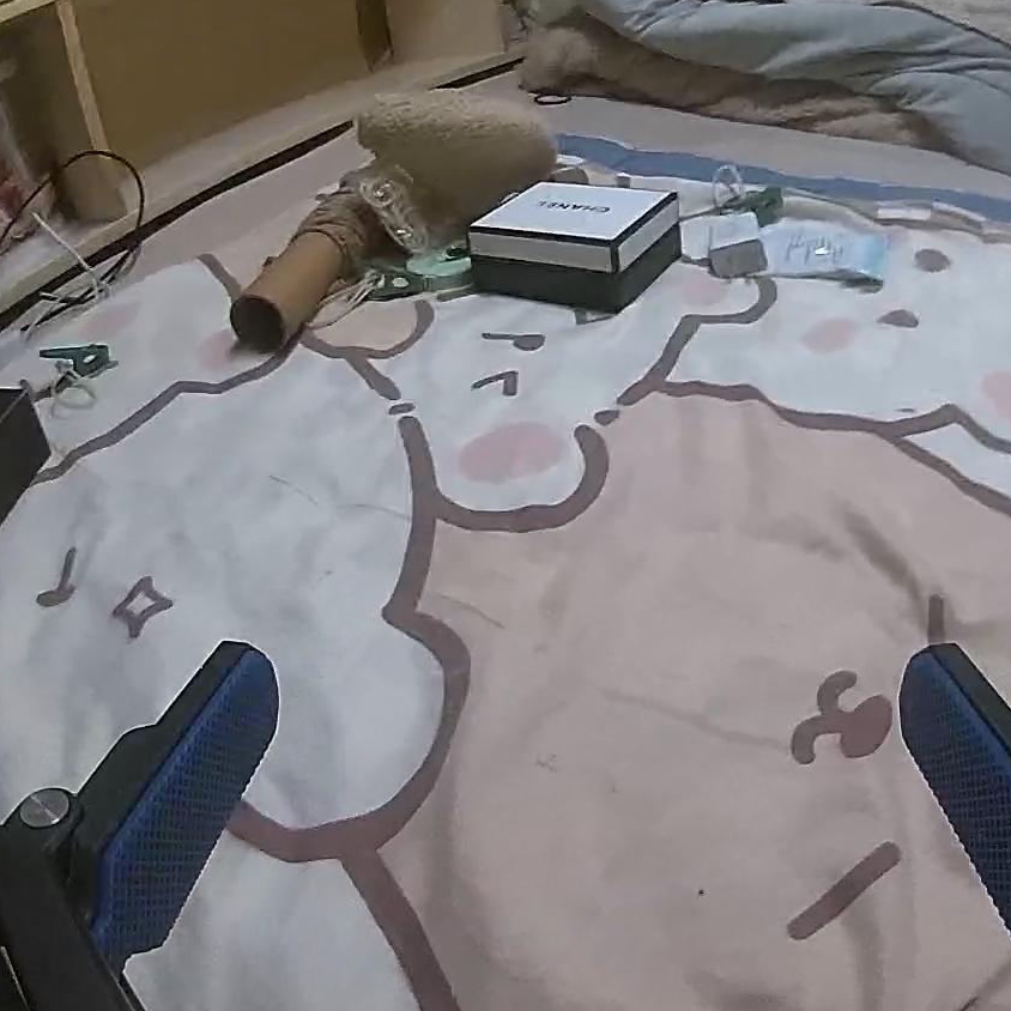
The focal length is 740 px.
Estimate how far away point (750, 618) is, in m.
0.241
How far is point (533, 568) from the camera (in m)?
0.273
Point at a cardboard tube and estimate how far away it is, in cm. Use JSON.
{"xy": [302, 274], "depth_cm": 43.9}
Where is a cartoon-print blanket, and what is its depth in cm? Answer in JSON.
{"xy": [588, 859], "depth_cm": 17.5}
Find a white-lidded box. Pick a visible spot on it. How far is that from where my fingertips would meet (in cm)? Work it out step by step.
Where the fingertips would meet: pixel (599, 641), depth: about 12.9 cm
White-lidded box: pixel (562, 242), depth: about 44.3 cm
Forward = object depth - fingertip depth = 44.3 - 12.9 = 31.4 cm
Right of the fingertips: about -2.0 cm
Down from the fingertips: about -15.6 cm
Distance = sqrt(forward^2 + right^2 + down^2) = sqrt(31.4^2 + (-2.0)^2 + (-15.6)^2) = 35.1 cm
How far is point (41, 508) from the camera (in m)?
0.296
